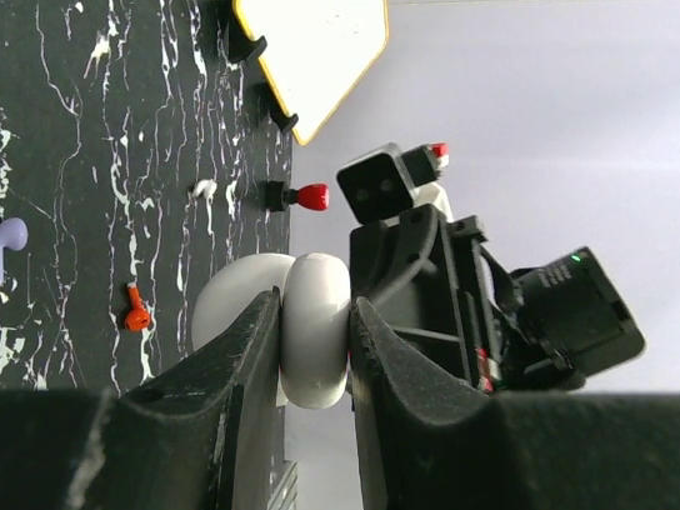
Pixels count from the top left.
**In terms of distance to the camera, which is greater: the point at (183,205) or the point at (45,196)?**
The point at (183,205).

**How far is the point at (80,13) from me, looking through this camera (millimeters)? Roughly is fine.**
Roughly 269 mm.

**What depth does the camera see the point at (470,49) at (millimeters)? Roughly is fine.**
Roughly 738 mm.

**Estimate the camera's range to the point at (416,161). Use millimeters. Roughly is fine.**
Roughly 302 mm.

